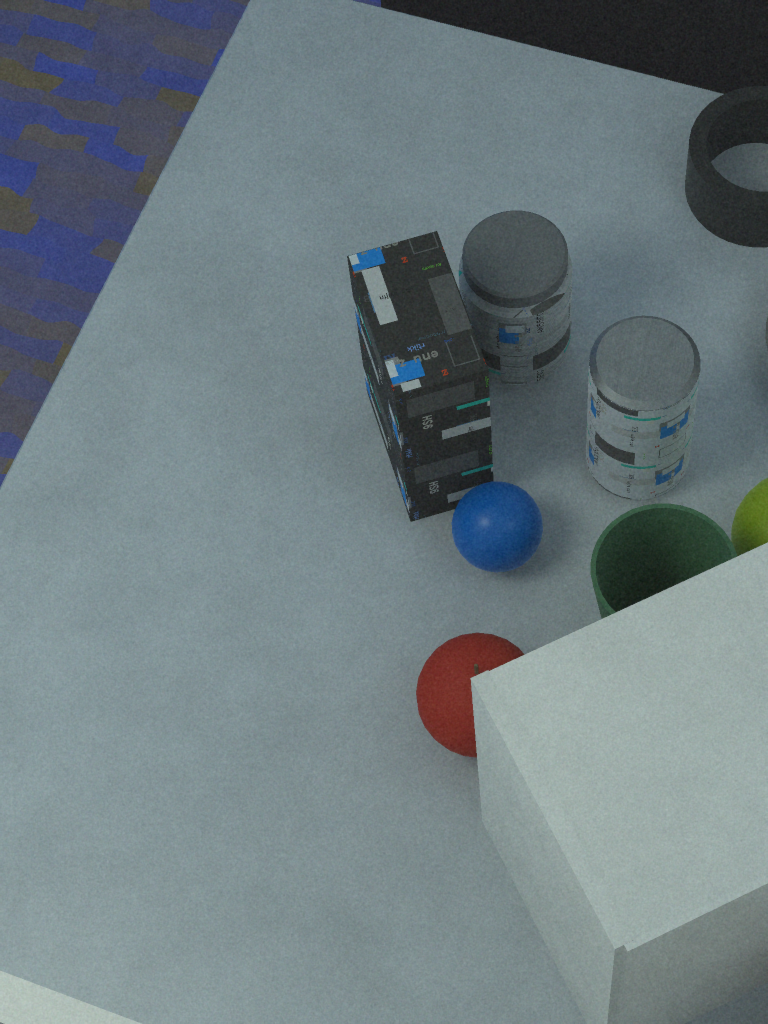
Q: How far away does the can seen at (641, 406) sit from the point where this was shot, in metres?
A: Depth: 1.25 metres.
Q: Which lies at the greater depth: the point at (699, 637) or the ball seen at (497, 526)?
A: I'd go with the ball seen at (497, 526).
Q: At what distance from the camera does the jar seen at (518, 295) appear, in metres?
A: Maybe 1.31 metres.
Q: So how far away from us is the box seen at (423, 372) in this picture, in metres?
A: It's 1.22 metres away.
